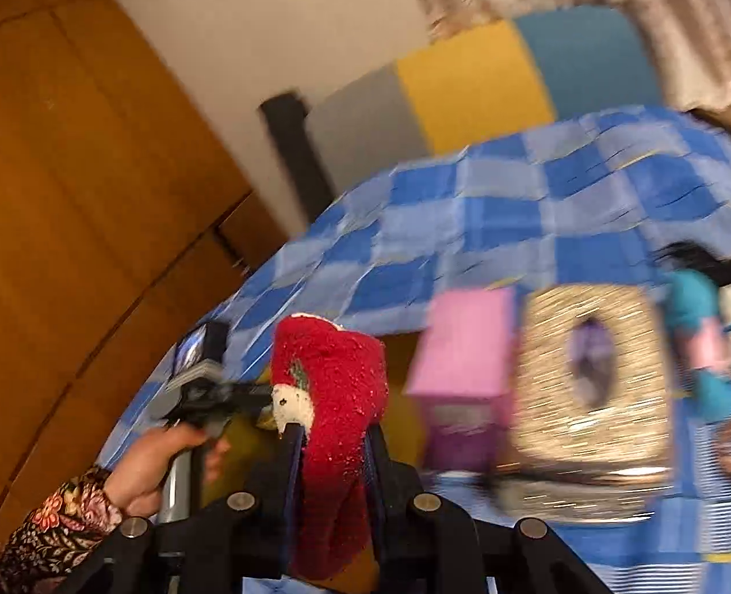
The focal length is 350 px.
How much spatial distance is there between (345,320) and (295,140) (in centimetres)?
92.4

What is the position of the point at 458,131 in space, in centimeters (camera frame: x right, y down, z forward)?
(26.9, -47.4, 91.0)

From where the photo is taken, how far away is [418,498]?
0.071 meters

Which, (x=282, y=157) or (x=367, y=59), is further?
(x=282, y=157)

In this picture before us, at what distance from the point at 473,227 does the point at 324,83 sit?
0.945 m

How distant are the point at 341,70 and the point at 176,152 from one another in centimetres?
72.3

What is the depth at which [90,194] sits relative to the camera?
0.869 meters

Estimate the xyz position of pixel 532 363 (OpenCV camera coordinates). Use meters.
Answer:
(0.115, 0.042, 0.221)

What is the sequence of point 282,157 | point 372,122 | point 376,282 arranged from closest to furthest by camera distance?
point 376,282, point 372,122, point 282,157

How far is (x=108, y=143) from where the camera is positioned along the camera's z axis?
93.7cm

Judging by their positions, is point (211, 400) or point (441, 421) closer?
point (441, 421)

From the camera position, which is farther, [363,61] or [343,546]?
[363,61]

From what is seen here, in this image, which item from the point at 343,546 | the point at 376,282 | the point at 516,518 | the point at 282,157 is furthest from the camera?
the point at 282,157

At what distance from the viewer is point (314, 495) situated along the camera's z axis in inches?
3.71

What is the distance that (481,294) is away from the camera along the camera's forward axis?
267 millimetres

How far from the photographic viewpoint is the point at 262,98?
4.185ft

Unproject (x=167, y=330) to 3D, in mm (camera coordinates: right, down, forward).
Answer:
(-666, 99, 1062)

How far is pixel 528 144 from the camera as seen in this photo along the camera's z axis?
757mm

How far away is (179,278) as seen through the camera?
1146 mm

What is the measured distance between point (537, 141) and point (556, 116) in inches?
5.45

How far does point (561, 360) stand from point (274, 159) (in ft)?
4.983

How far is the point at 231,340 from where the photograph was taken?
0.756 meters

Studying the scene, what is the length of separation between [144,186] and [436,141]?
1.004 meters
